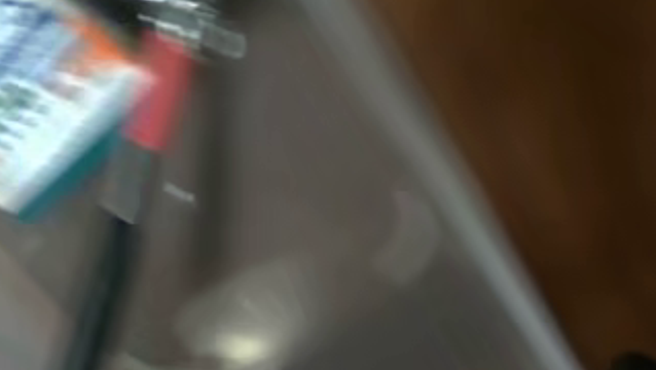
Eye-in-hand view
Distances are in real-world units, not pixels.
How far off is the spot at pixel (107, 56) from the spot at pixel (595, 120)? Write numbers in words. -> nineteen centimetres
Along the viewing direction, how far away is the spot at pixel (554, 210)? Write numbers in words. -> twenty-nine centimetres
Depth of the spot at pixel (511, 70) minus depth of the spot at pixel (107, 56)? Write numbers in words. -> five centimetres
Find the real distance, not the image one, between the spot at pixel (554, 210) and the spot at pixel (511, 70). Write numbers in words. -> seven centimetres
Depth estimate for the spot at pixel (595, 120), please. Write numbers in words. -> twenty-seven centimetres
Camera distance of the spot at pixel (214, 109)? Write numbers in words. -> twenty-five centimetres
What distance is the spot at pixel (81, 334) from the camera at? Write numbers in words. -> twenty-three centimetres
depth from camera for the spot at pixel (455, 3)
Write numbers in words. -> twenty-four centimetres
